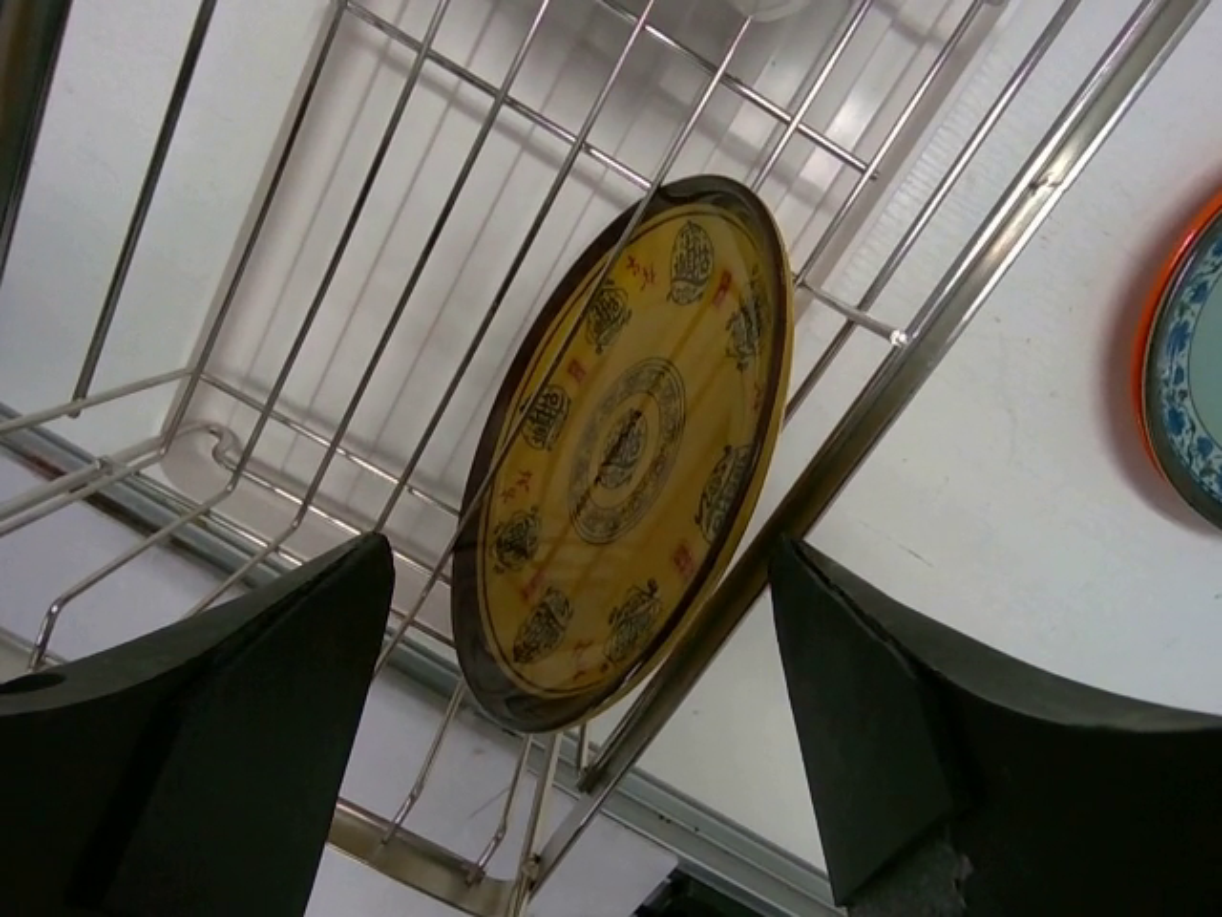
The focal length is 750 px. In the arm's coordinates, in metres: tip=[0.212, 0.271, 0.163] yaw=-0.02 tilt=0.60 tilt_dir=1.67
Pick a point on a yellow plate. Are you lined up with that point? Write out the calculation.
Yellow plate: at (613, 516)
Going straight down, the gripper lands at: (610, 459)
Error right in the image: about 0.002 m
Error up in the image: about -0.013 m
Image right, in the arm's axes = (cos(yaw), sin(yaw)) = (cos(-0.02), sin(-0.02)) = (1.000, -0.020)
Image up, in the arm's axes = (-sin(yaw), cos(yaw)) = (0.020, 1.000)
Move = error right * image right + error up * image up = 0.002 * (1.000, -0.020) + (-0.013) * (0.020, 1.000) = (0.002, -0.013) m
Target = tip + move = (0.212, 0.271) + (0.002, -0.013) = (0.214, 0.258) m
Distance to move = sqrt(0.002^2 + (-0.013)^2) = 0.013 m
Lined up (within 0.02 m)? 0.013 < 0.02, so yes
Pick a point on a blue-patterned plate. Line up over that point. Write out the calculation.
Blue-patterned plate: at (1180, 367)
Going straight down, the gripper lands at: (610, 459)
Error right in the image: about 0.197 m
Error up in the image: about 0.019 m
Image right, in the arm's axes = (cos(yaw), sin(yaw)) = (cos(-0.02), sin(-0.02)) = (1.000, -0.020)
Image up, in the arm's axes = (-sin(yaw), cos(yaw)) = (0.020, 1.000)
Move = error right * image right + error up * image up = 0.197 * (1.000, -0.020) + 0.019 * (0.020, 1.000) = (0.197, 0.015) m
Target = tip + move = (0.212, 0.271) + (0.197, 0.015) = (0.409, 0.286) m
Distance to move = sqrt(0.197^2 + 0.015^2) = 0.198 m
Lined up to begin with (within 0.02 m)? 0.198 >= 0.02, so no
